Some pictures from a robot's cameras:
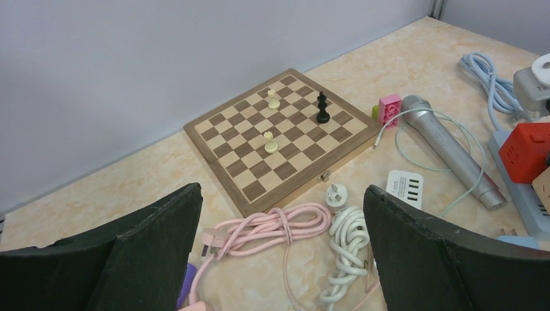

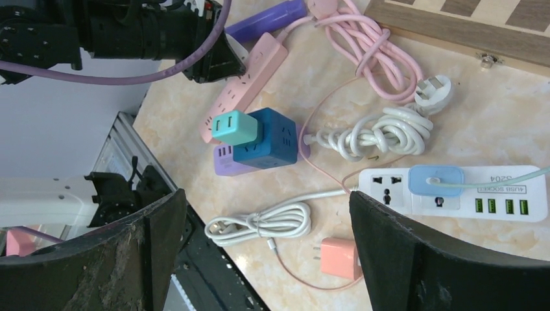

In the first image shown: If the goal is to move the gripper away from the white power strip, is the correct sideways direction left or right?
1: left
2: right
1
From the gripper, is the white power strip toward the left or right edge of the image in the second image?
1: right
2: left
1
